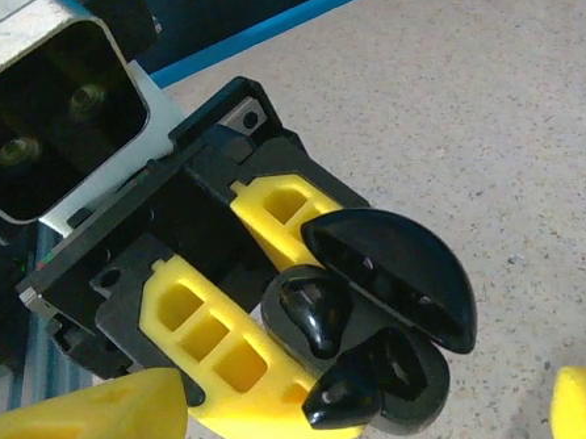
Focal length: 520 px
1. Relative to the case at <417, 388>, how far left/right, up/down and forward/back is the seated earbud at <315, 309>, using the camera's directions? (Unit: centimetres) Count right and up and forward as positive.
(-2.2, 1.5, 0.7)
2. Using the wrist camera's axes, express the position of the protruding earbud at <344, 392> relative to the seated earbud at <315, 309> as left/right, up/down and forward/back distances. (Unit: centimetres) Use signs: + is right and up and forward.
(0.7, -1.3, -1.6)
